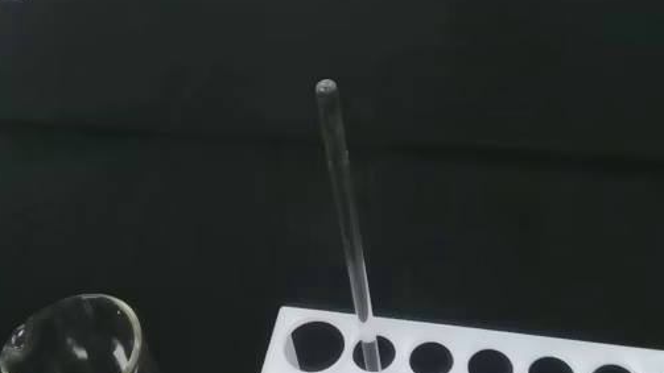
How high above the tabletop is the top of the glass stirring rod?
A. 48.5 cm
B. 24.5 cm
B.
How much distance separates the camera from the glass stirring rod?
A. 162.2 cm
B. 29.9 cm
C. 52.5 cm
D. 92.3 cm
B.
